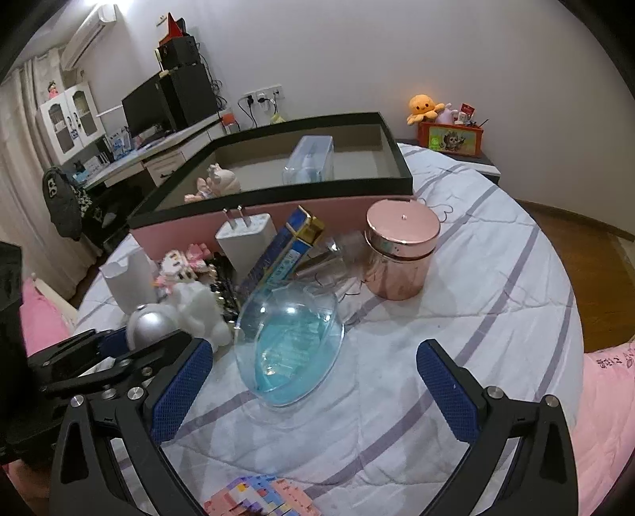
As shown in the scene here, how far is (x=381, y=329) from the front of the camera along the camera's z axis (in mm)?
140

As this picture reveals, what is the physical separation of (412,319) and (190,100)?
4.791 ft

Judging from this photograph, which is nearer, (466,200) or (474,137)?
(466,200)

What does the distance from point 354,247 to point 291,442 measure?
0.13m

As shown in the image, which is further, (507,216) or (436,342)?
(507,216)

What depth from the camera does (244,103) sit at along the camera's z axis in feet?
3.88

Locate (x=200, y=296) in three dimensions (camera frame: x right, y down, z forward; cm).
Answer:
(-6.7, 1.5, 13.5)

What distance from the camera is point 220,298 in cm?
16.9

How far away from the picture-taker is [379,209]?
0.459ft

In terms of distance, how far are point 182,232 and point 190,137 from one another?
1146 mm

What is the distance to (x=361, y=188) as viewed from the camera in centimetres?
15.7

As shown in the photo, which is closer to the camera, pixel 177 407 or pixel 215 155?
pixel 177 407

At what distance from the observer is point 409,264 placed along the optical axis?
13.0 cm

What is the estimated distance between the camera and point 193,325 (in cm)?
13.0

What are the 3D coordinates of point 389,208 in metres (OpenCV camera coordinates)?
(0.047, -0.038, 0.139)

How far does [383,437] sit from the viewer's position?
0.319ft

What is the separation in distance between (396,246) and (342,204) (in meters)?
0.06
